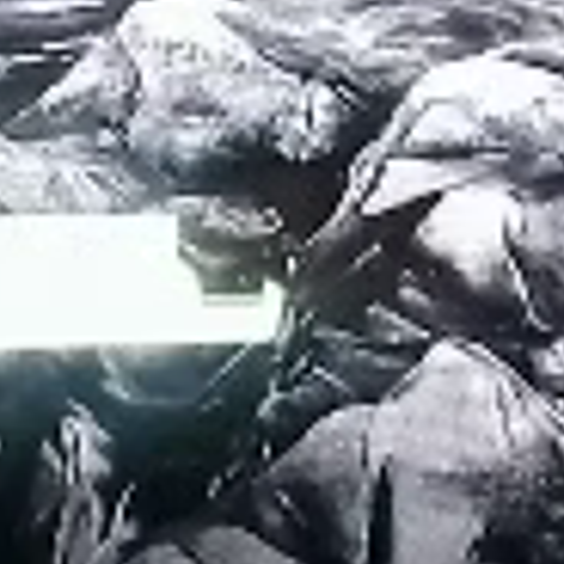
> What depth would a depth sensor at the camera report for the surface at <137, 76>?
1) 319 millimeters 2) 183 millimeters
1
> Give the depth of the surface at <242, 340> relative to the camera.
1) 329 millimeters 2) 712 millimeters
1
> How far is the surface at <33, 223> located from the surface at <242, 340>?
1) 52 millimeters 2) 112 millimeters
1
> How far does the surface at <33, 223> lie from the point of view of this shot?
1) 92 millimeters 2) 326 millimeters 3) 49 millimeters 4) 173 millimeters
2
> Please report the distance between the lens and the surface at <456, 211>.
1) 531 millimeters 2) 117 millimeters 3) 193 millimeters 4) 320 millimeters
4
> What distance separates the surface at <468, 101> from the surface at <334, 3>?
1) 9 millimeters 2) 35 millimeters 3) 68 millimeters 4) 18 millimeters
2
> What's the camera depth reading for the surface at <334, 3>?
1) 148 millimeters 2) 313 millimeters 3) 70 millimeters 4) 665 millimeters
2
